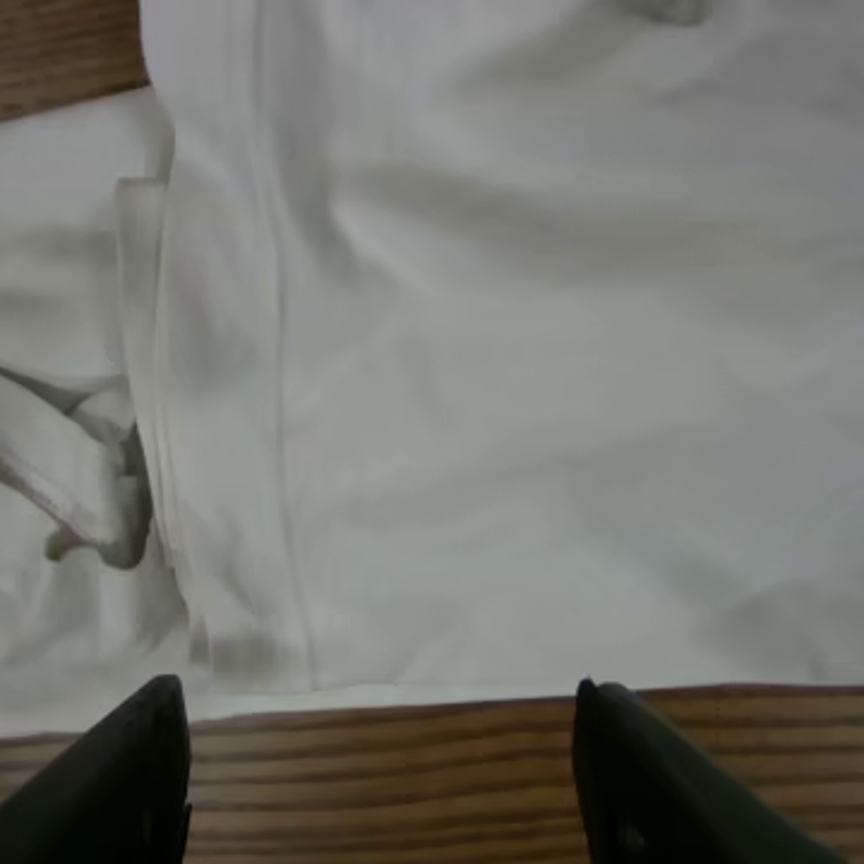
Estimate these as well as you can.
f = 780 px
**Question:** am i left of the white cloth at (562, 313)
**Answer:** yes

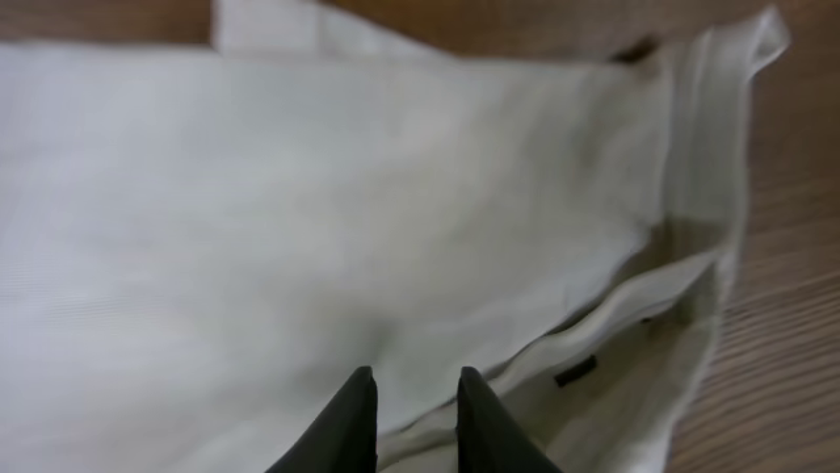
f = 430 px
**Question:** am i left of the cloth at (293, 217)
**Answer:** no

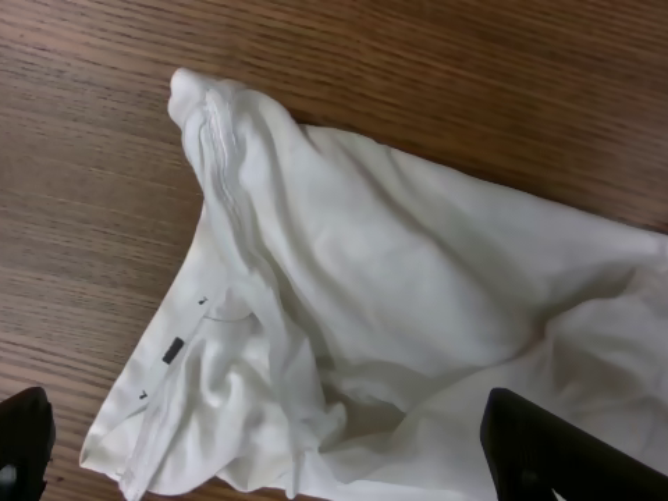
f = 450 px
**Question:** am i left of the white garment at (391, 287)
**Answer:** yes

